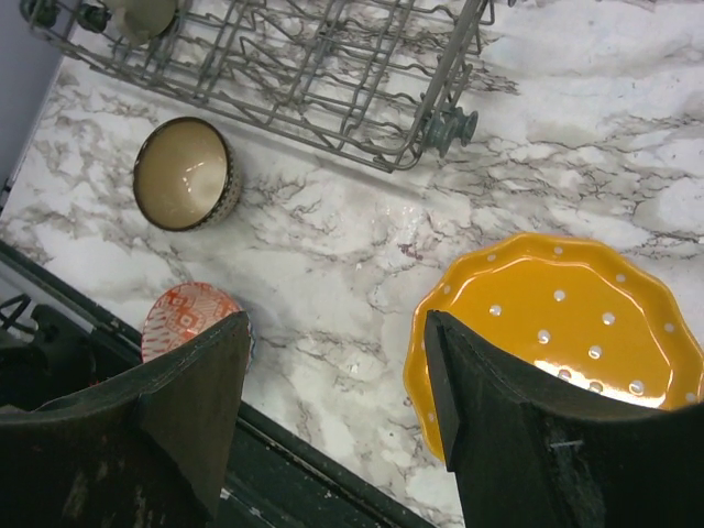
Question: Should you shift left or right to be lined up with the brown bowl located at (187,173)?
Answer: Left, no doubt.

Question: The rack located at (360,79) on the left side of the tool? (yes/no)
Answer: No

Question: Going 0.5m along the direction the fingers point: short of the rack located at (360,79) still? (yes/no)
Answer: No

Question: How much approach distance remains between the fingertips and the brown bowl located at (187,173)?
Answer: Close to 11.6in.

